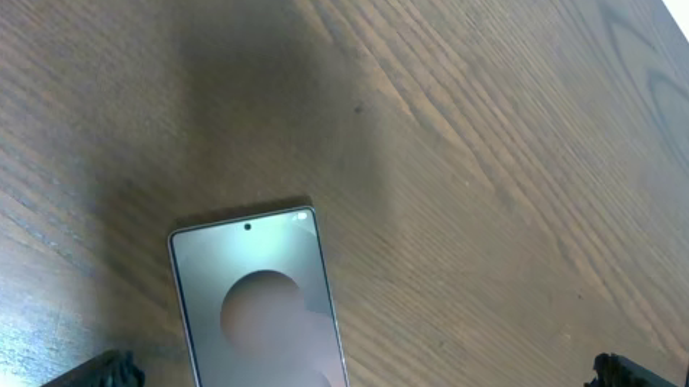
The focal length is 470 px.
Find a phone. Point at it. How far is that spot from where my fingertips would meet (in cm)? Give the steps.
Where the fingertips would meet: at (372, 381), depth ~ 9.5 cm
Phone: at (249, 265), depth ~ 24.0 cm
Ahead = object depth - fingertip depth = 24.0 - 9.5 = 14.5 cm
Right of the fingertips ~ -6.4 cm
Down from the fingertips ~ -0.7 cm
Straight-line distance = sqrt(ahead**2 + right**2 + down**2) = sqrt(14.5**2 + (-6.4)**2 + (-0.7)**2) = 15.9 cm
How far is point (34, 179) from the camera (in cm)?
20.0
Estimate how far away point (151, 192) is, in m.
0.224
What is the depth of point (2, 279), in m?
0.191
